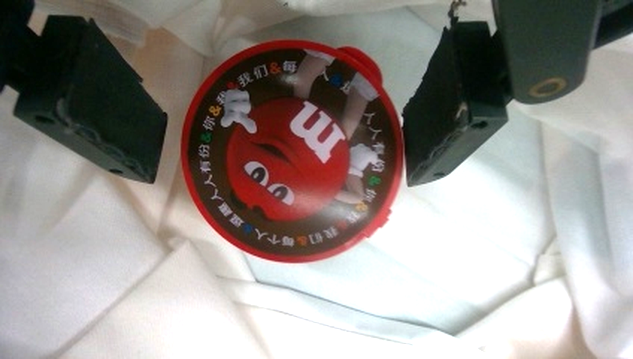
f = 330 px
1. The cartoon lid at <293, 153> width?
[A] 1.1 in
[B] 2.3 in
B
